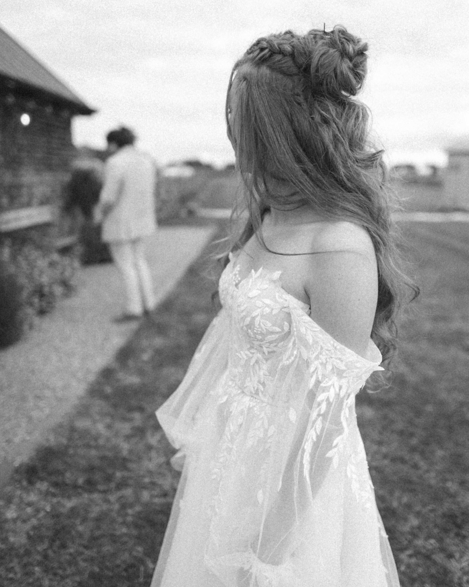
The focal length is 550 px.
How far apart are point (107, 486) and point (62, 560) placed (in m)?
0.57

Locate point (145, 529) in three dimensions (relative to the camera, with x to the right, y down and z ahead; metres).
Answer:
(-0.42, 1.13, 2.61)

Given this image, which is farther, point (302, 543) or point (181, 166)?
point (181, 166)

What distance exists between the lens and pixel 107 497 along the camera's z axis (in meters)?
2.83

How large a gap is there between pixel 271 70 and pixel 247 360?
755 millimetres

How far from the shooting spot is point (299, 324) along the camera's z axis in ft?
4.31

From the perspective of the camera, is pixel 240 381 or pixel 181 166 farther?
pixel 181 166

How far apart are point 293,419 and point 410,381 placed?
3.41 metres

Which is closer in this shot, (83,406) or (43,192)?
(83,406)

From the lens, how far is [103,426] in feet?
11.6

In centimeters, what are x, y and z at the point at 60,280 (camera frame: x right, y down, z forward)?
(-215, -16, 676)

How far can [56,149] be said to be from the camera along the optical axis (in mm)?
8297

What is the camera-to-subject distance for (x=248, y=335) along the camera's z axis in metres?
1.44

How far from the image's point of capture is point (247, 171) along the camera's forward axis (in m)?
1.43

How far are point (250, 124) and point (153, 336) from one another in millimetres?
4211

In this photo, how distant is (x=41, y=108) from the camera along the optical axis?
754 centimetres

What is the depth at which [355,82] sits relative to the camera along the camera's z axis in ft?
4.39

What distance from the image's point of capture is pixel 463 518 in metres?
2.76

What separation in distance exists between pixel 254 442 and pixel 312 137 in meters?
0.80

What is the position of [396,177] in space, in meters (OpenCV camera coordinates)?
(0.50, -0.36, 1.68)

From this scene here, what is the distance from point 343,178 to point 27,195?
6.66 meters

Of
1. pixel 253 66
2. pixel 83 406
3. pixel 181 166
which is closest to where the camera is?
pixel 253 66

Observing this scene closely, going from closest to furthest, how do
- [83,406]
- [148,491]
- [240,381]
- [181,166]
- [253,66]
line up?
[253,66], [240,381], [148,491], [83,406], [181,166]
